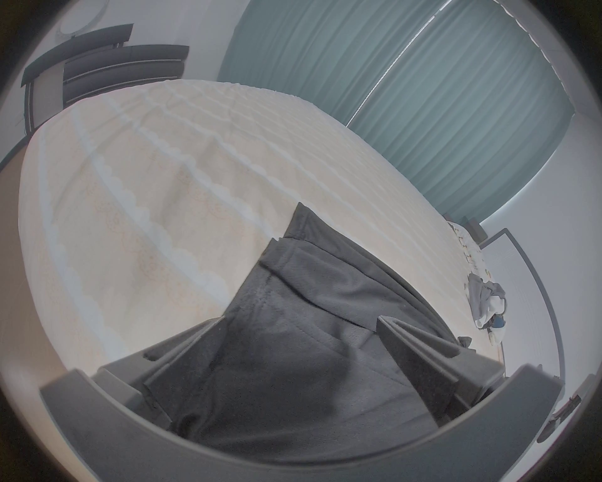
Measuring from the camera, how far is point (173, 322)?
83 millimetres

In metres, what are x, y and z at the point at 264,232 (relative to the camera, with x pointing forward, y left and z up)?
(0.160, 0.035, 0.009)

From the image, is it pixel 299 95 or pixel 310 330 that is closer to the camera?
pixel 310 330

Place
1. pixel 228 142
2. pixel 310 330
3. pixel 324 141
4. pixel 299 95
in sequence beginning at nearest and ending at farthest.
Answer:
pixel 310 330 < pixel 228 142 < pixel 324 141 < pixel 299 95

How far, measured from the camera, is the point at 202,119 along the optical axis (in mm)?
223

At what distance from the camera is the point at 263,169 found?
0.218 m

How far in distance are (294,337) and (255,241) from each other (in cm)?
9.0

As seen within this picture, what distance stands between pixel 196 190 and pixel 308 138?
353 mm

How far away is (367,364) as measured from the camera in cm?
12.1

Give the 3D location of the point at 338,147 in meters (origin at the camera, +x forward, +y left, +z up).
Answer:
(0.483, -0.128, 0.310)

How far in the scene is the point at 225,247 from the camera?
0.430 ft

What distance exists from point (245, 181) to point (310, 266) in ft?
0.422

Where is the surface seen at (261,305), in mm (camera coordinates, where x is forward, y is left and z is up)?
(117, 29, -49)

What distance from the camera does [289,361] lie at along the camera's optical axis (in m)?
0.100

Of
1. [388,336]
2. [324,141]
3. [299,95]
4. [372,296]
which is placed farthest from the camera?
[299,95]

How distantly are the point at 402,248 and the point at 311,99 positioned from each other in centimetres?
162.4

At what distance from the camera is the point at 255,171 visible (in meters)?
0.207

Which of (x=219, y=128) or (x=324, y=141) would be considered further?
(x=324, y=141)

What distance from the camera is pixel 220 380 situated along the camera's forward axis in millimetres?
74

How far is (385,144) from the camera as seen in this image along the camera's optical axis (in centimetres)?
122.5

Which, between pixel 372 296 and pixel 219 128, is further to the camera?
pixel 219 128

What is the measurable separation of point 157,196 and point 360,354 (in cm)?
23.6

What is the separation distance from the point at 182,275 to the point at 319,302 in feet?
0.369
